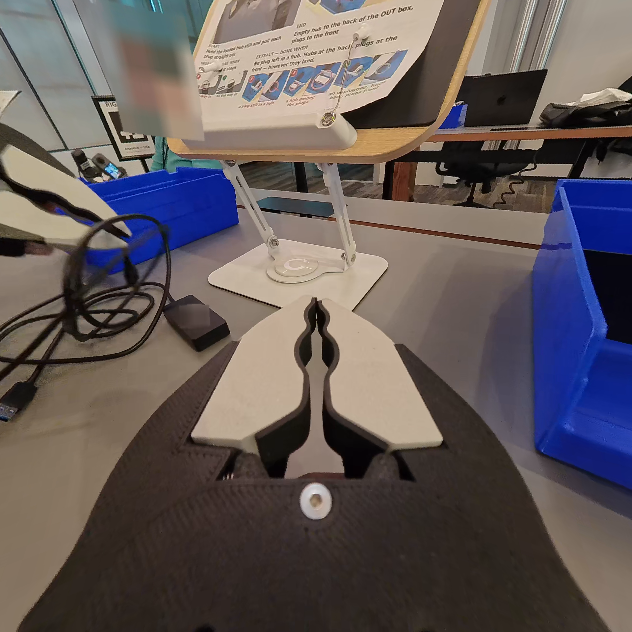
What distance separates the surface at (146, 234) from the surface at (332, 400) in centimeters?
48.5 cm
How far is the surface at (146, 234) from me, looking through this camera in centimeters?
43.5 cm
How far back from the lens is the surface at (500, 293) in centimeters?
30.4 cm
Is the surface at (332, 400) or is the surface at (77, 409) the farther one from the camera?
the surface at (77, 409)
